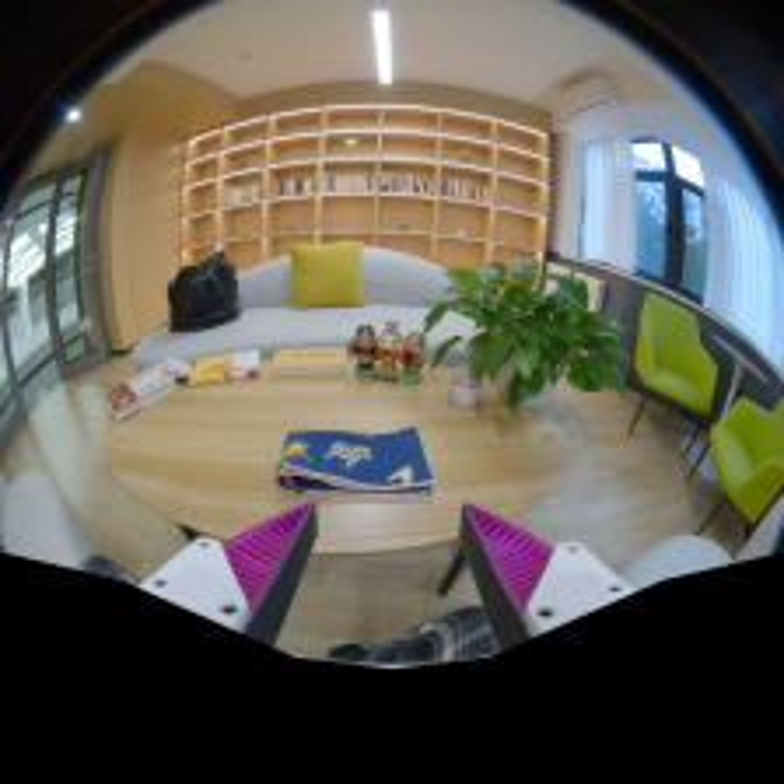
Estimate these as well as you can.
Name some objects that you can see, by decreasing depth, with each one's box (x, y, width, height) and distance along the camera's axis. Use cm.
wooden bookshelf: [182, 105, 368, 165], 255.2 cm
gray sofa: [133, 245, 339, 126], 168.7 cm
yellow pillow: [290, 242, 78, 66], 153.3 cm
black leather bag: [168, 252, 74, 80], 117.2 cm
yellow book: [270, 346, 76, 28], 82.1 cm
yellow book: [189, 350, 70, 35], 77.0 cm
colorful figurine: [346, 326, 32, 48], 76.4 cm
colorful figurine: [374, 322, 28, 52], 75.5 cm
colorful figurine: [402, 332, 25, 42], 74.4 cm
white cup: [452, 368, 31, 38], 67.6 cm
green potted plant: [424, 259, 202, 154], 50.2 cm
magazine: [276, 427, 158, 73], 46.7 cm

